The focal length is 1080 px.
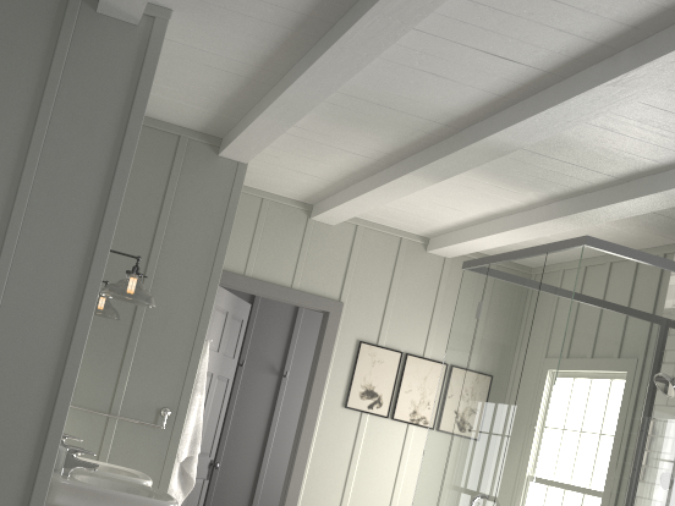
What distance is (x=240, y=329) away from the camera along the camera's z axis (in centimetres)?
774

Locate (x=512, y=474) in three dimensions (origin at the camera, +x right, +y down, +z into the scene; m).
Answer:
(0.74, 0.94, 4.62)

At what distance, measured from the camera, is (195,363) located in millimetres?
5916

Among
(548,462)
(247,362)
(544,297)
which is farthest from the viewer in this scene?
(247,362)

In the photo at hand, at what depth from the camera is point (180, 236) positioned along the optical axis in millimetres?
5967

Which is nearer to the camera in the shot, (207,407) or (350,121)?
(350,121)

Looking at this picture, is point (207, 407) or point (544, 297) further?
point (207, 407)

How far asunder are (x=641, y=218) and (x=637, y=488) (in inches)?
67.5

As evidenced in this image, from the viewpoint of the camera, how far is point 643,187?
5057 mm

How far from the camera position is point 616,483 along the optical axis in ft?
14.9

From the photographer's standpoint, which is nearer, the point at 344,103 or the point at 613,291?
the point at 613,291

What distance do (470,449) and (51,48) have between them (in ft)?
8.53

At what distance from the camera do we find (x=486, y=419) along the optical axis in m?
5.00

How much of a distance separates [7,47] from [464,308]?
2.67 metres

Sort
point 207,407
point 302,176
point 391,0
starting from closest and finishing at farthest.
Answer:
point 391,0, point 302,176, point 207,407

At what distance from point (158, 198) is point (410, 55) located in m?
2.21

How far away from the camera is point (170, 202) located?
596cm

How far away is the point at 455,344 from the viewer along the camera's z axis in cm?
557

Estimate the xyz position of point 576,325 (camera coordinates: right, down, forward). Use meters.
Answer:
(0.98, 0.30, 4.55)

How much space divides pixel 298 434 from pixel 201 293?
1.59 m

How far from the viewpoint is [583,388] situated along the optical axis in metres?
4.54

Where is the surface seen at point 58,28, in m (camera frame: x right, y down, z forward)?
(-1.08, -0.87, 4.12)

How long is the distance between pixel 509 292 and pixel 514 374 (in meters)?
0.45
